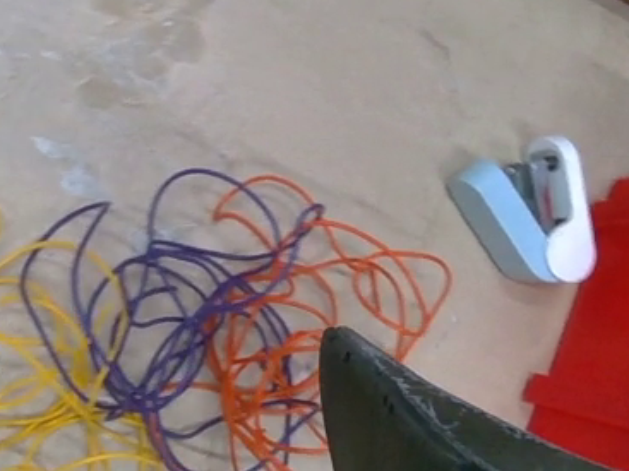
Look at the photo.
Query: Depth of point column 283, row 470 minus depth of point column 386, row 429 in cm? Round it. Digits only.
Result: 20
Query: What's the camera depth reading for point column 74, row 454 in cm? Round it. Digits only.
Result: 28
Query: In terms of distance from the camera, does point column 340, row 429 exceed point column 227, row 187? Yes or no?
Result: No
Query: How far is point column 191, row 300 from where the picture was taken in cm? Round it. Digits only.
Result: 30
Query: What's the depth of point column 36, row 40 in this frame in cm? Round it. Digits only.
Result: 27
